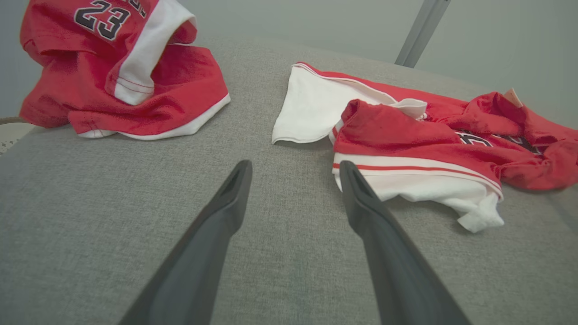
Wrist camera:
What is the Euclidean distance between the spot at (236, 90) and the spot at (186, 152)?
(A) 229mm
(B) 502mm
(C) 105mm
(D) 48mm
(C) 105mm
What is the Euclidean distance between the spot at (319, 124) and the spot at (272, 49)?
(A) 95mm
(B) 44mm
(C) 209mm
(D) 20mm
(C) 209mm
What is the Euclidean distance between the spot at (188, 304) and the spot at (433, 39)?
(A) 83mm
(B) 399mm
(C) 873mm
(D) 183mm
(C) 873mm
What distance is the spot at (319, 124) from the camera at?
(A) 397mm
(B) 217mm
(B) 217mm
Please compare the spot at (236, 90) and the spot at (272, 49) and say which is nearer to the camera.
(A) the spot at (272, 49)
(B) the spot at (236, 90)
(B) the spot at (236, 90)
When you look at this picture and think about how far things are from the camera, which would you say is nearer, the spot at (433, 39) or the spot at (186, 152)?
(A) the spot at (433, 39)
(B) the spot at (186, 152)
(B) the spot at (186, 152)
